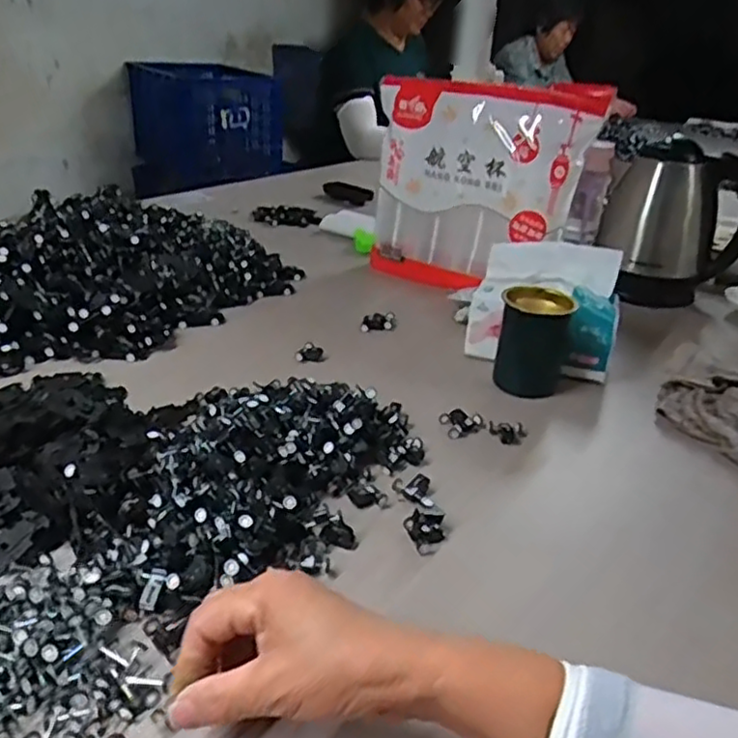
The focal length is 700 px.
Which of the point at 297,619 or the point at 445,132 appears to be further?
the point at 445,132

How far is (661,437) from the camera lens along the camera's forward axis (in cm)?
69.0

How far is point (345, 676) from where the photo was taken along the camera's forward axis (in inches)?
12.64

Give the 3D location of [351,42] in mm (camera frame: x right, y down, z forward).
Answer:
(-48, -867, 1853)

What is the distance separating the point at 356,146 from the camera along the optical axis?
185.6 centimetres

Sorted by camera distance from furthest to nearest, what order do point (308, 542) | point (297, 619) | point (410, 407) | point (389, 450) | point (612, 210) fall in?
point (612, 210) → point (410, 407) → point (389, 450) → point (308, 542) → point (297, 619)

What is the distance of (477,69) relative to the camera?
1.013 metres

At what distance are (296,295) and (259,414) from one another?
395 millimetres

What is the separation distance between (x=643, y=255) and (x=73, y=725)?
95.7cm

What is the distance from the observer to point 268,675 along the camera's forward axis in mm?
329

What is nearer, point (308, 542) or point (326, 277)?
point (308, 542)

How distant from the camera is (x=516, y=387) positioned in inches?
29.57

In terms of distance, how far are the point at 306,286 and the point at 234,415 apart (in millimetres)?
440

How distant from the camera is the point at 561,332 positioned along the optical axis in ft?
2.423

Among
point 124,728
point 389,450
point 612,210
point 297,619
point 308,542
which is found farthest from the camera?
point 612,210

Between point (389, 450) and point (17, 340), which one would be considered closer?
point (389, 450)

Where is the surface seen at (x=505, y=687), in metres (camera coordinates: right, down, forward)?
(0.062, 0.144, 0.315)

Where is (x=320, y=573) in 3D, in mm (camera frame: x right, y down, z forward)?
(-34, 142, 486)

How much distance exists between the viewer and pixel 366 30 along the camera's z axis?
1786 mm

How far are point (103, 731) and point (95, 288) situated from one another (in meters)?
0.523

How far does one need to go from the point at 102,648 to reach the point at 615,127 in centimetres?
203.1

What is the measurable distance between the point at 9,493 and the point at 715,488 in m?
0.594

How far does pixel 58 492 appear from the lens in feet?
1.637
